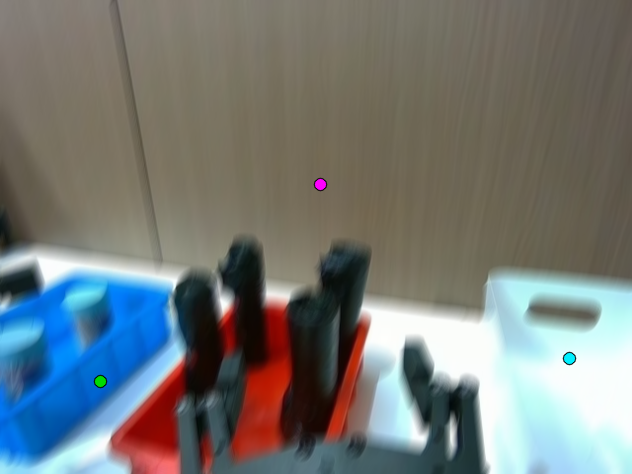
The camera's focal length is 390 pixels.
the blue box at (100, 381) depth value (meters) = 0.433
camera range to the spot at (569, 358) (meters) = 0.479
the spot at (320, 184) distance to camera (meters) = 0.599
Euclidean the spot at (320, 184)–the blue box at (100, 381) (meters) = 0.387
